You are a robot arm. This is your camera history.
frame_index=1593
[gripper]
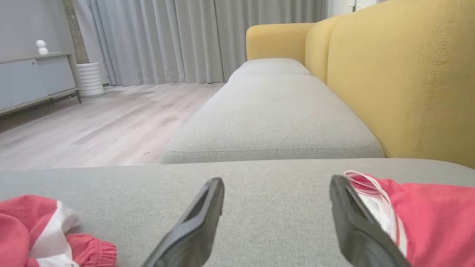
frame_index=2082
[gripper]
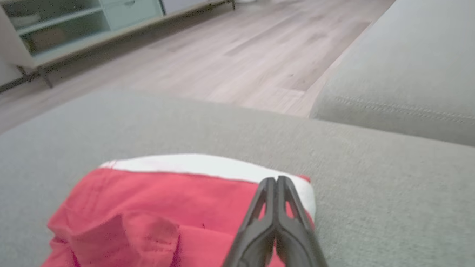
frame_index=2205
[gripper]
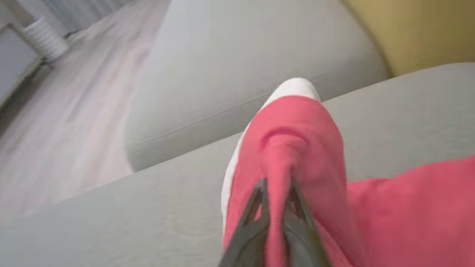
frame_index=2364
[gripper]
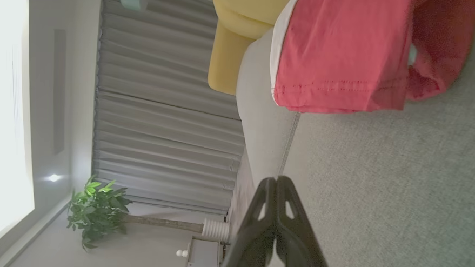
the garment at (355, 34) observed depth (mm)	164
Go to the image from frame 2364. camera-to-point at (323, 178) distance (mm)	256
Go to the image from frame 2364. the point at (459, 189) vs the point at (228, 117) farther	point at (228, 117)
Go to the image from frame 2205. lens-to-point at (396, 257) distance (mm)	161
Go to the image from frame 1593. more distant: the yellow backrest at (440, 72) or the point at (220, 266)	yellow backrest at (440, 72)
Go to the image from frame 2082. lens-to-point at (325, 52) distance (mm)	1574
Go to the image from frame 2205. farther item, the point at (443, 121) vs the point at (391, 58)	point at (391, 58)
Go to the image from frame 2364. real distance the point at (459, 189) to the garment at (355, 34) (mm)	108
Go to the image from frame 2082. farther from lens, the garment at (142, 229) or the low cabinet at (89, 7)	low cabinet
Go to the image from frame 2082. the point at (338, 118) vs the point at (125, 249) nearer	point at (125, 249)
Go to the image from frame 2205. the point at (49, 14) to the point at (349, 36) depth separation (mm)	2899
